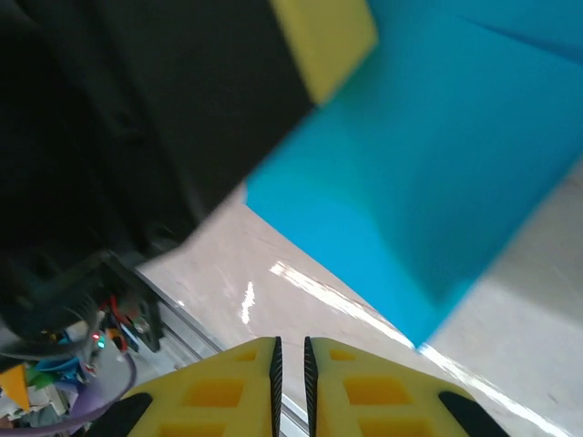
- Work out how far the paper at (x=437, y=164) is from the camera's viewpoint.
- 0.102m
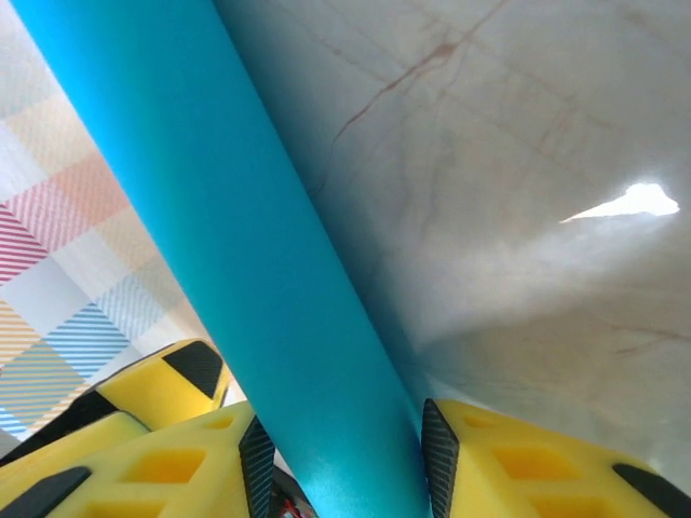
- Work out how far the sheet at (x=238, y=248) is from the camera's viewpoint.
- 0.065m
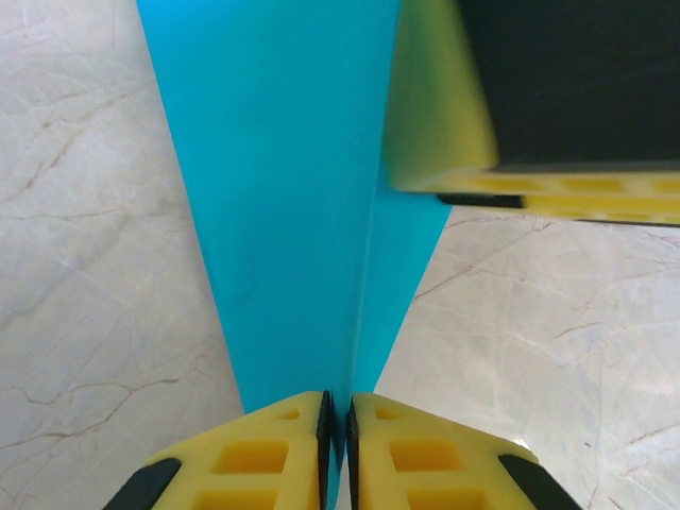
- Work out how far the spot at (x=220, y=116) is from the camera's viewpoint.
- 0.126m
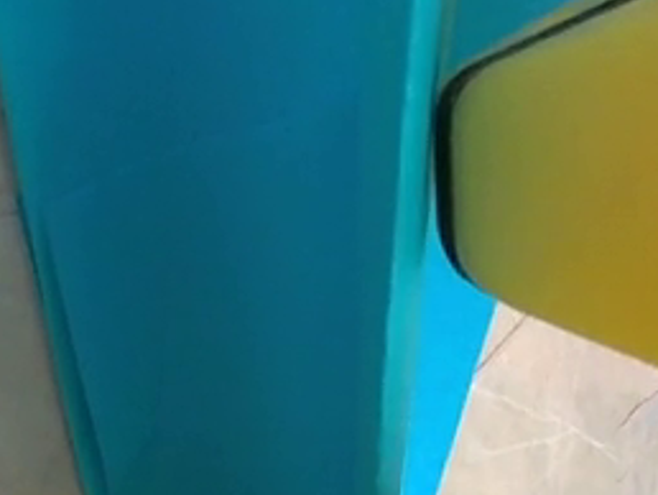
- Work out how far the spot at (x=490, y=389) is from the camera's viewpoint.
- 0.137m
